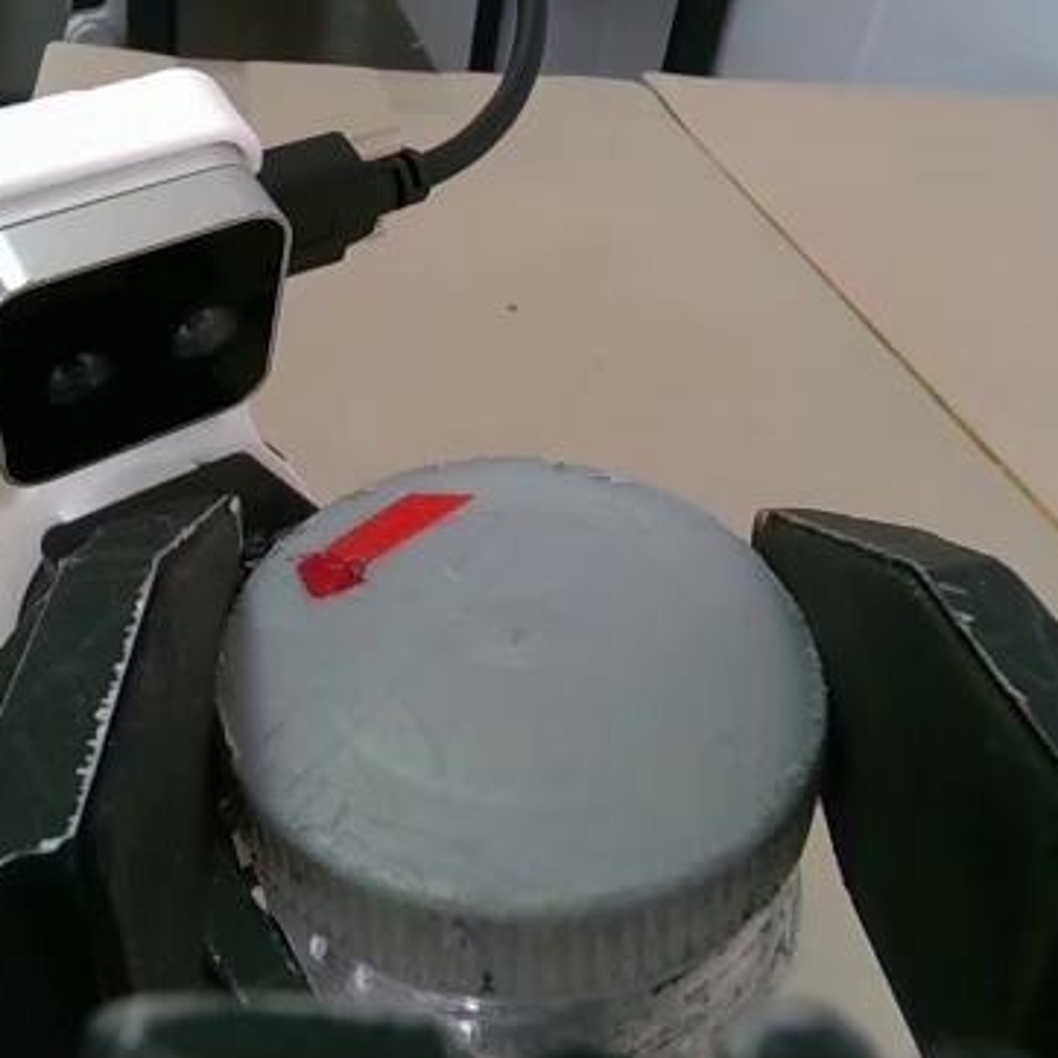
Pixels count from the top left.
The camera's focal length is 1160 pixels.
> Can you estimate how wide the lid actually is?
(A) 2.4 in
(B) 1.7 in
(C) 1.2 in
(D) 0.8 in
(B) 1.7 in
